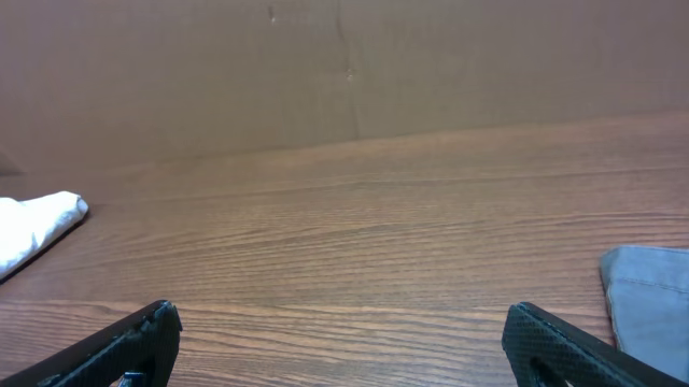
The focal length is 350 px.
### my fingertips and the grey cloth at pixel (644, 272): how far apart? (Unit: centimetres)
Right now, the grey cloth is 28.6 centimeters from the gripper tips.

